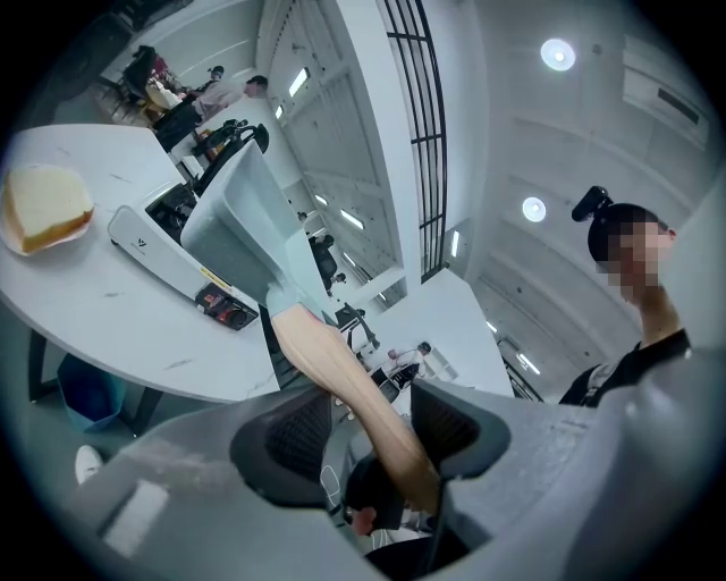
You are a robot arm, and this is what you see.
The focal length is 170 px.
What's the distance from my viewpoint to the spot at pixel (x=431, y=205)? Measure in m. About 2.892 m.
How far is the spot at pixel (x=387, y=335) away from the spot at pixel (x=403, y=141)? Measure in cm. Roughly 348.5 cm in a straight line.
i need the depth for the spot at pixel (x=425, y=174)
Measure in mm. Somewhere near 2373 mm.
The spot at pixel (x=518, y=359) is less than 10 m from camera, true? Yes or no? Yes
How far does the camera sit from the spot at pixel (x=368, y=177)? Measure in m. 2.694 m.
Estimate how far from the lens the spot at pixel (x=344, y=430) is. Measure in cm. Estimated at 193.5 cm.
